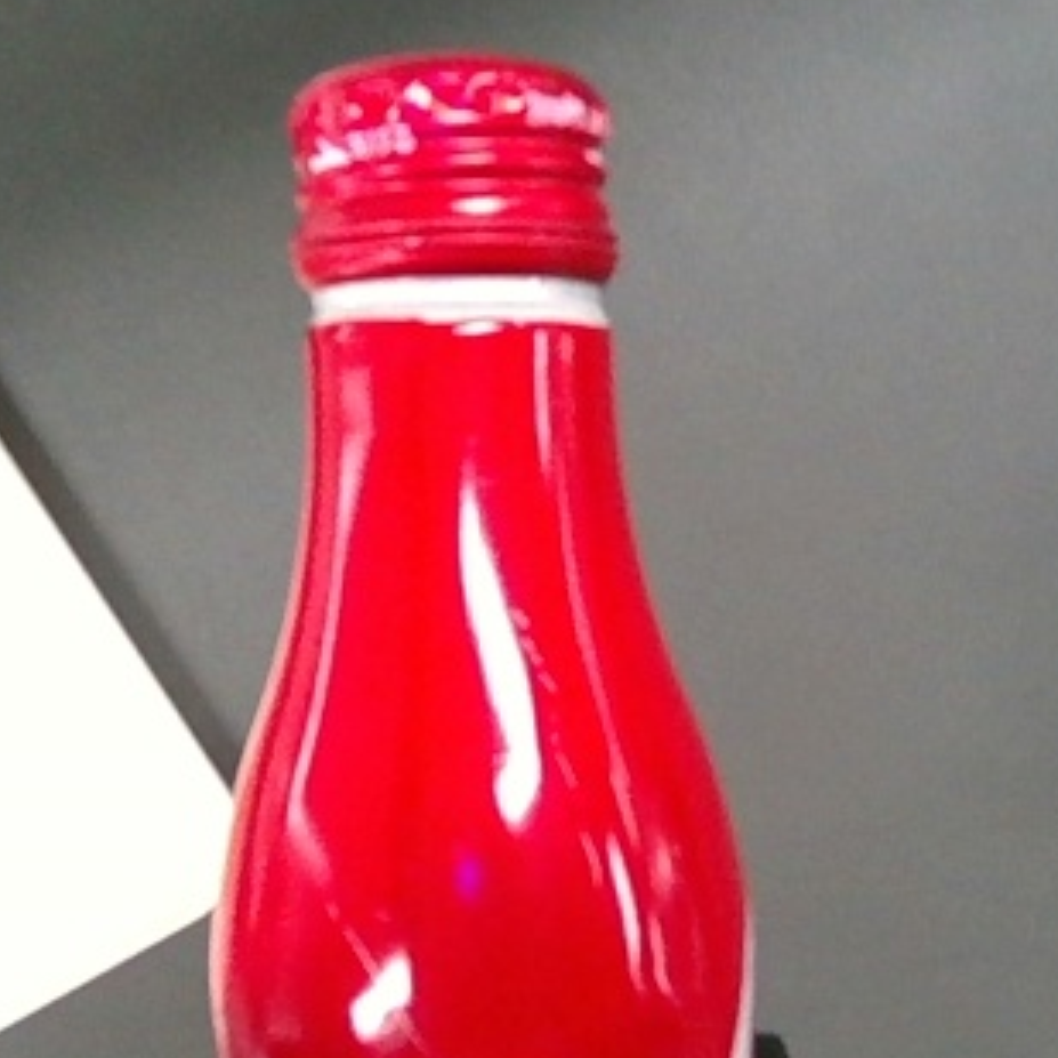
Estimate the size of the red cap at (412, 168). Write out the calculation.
Physical size ~ 2.4 cm
Opposite edges: (300, 170), (601, 166)
Apparent size = sqrt((601 - 300)**2 + (170 - 166)**2) = 301 px
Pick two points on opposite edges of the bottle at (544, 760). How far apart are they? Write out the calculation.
Physical size ~ 3.9 cm
Opposite edges: (244, 760), (707, 760)
Apparent size = 707 - 244 = 463 px
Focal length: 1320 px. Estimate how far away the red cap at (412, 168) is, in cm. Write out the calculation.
Distance = focal length * physical size / apparent size = 1320 * 2.4 / 301 = 10.5 cm
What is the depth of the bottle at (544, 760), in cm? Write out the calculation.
Distance = focal length * physical size / apparent size = 1320 * 3.9 / 463 = 11.1 cm
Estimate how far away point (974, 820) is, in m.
0.484
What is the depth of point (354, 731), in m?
0.105
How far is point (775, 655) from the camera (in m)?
0.469
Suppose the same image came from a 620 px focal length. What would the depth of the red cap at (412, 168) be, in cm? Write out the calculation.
Distance = focal length * physical size / apparent size = 620 * 2.4 / 301 = 4.9 cm
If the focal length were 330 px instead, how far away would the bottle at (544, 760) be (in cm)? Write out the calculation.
Distance = focal length * physical size / apparent size = 330 * 3.9 / 463 = 2.8 cm
